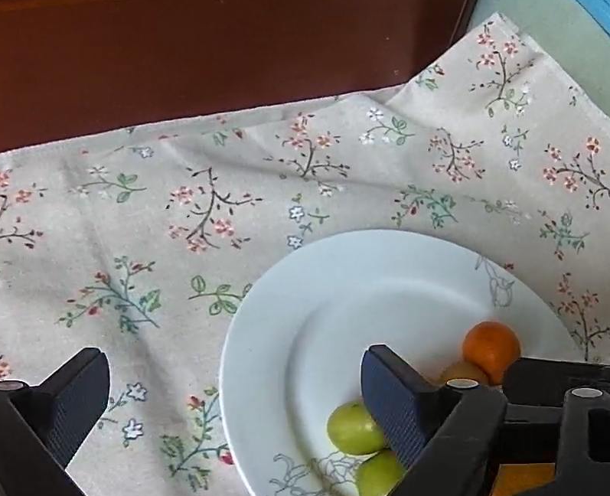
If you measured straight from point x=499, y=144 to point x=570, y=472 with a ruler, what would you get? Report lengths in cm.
39.0 centimetres
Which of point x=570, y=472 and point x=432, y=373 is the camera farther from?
point x=432, y=373
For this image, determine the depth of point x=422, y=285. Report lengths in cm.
32.1 centimetres
